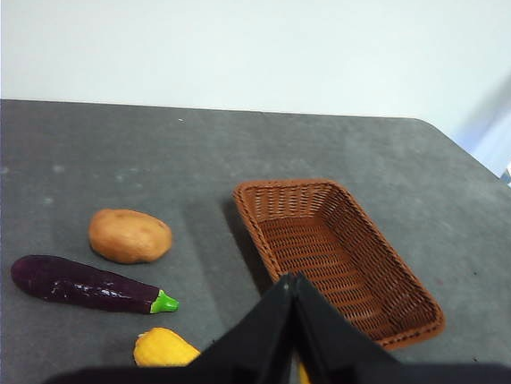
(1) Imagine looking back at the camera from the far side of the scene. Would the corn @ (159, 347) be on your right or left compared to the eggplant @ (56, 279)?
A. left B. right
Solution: A
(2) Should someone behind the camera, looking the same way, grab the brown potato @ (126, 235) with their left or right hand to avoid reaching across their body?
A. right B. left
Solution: B
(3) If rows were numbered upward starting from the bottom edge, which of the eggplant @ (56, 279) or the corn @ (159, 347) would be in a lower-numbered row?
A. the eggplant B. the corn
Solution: B
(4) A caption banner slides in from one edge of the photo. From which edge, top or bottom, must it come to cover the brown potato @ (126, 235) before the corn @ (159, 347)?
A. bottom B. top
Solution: B
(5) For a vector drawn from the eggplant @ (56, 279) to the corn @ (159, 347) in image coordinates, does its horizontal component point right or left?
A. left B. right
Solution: B
